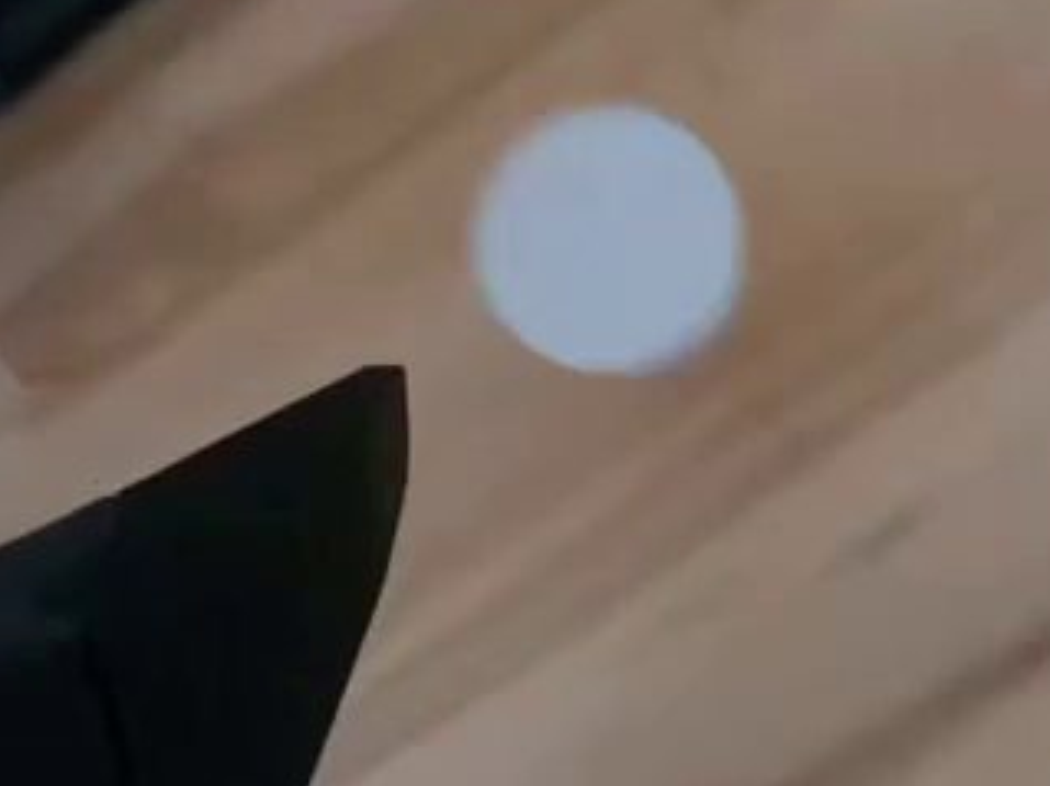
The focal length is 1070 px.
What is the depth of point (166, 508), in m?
0.07
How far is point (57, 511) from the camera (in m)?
0.26
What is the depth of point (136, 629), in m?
0.06
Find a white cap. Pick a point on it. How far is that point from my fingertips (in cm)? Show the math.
Where the fingertips would meet: at (783, 429), depth ≈ 11.0 cm
White cap: at (607, 228), depth ≈ 17.8 cm
Ahead = object depth − fingertip depth = 17.8 − 11.0 = 6.8 cm
Right of the fingertips ≈ -2.3 cm
Down from the fingertips ≈ -2.2 cm
Total distance = √(ahead² + right² + down²) = √(6.8² + (-2.3)² + (-2.2)²) = 7.5 cm
